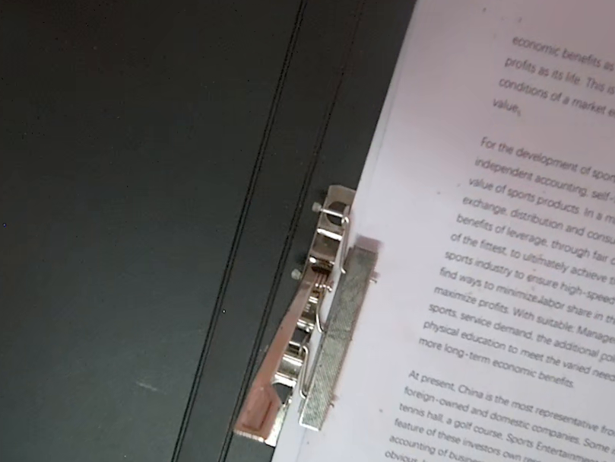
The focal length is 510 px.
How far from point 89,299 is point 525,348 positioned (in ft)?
0.565

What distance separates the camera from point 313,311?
189 millimetres

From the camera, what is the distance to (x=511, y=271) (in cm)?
19.6

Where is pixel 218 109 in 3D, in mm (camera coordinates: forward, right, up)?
(191, -34, 42)

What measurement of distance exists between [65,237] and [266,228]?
81 millimetres

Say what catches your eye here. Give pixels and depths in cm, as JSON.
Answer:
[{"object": "metal clip", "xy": [315, 315], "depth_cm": 18.8}]

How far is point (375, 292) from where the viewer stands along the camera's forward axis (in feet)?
0.649

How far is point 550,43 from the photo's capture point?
18.6 cm

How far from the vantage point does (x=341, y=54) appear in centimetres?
18.8

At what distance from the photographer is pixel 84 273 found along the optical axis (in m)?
0.199

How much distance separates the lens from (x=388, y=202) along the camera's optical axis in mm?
194

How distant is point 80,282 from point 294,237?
0.088m

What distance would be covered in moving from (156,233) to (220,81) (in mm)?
59

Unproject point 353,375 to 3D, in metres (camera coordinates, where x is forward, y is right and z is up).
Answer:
(0.202, 0.017, -0.054)

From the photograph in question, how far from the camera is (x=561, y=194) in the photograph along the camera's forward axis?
0.632 feet
